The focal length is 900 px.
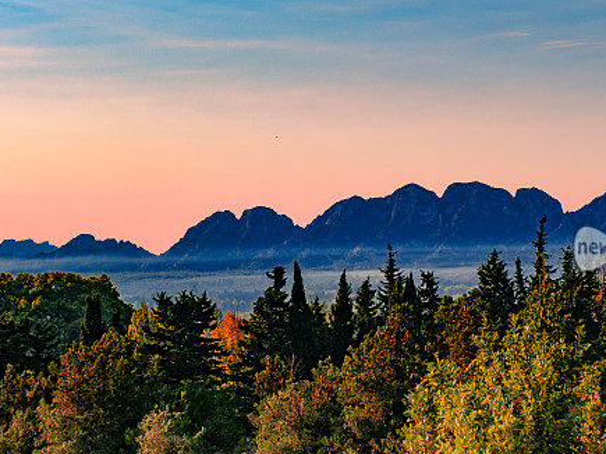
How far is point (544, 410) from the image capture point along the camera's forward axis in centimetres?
2291

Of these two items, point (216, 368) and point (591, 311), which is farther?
point (216, 368)

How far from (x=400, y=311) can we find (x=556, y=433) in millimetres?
21558

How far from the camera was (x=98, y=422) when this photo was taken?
44.4 metres

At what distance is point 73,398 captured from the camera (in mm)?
44300

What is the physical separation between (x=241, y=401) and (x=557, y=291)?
23107mm

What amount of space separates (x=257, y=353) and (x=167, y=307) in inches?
340

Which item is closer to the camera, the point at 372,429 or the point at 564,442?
the point at 564,442

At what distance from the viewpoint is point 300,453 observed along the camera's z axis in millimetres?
39008

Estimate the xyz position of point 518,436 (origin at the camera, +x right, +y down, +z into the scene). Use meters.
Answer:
(5.35, 5.20, 22.09)

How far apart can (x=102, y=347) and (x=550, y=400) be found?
28705mm

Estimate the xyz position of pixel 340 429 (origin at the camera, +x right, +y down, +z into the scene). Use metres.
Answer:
(1.64, 8.82, 38.96)

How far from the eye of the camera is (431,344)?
151 ft

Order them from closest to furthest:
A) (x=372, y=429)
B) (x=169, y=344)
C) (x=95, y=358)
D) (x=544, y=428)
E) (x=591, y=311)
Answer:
(x=544, y=428), (x=372, y=429), (x=95, y=358), (x=591, y=311), (x=169, y=344)

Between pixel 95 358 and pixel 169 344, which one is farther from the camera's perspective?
pixel 169 344

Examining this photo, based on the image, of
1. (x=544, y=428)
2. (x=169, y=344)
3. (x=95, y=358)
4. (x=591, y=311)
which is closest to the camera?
(x=544, y=428)

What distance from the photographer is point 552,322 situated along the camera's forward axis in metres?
47.7

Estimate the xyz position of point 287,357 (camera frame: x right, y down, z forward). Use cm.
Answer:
(-130, 1115, 7687)

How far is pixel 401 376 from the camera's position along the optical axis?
1592 inches

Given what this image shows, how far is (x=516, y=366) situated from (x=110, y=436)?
24079 millimetres

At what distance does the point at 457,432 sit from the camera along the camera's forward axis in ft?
73.5

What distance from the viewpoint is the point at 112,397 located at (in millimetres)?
44941

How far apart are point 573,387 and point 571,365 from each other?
11.1 metres
